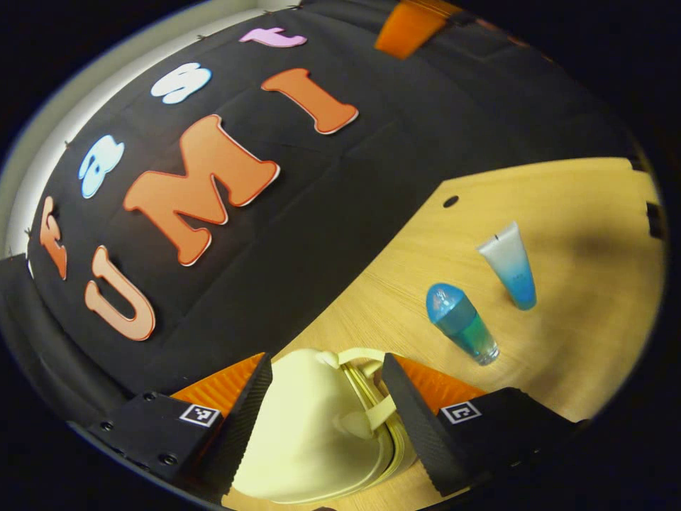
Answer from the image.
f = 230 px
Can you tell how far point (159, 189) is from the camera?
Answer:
45.8 centimetres
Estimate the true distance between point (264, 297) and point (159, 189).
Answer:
47.6 centimetres
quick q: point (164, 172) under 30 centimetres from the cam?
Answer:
no
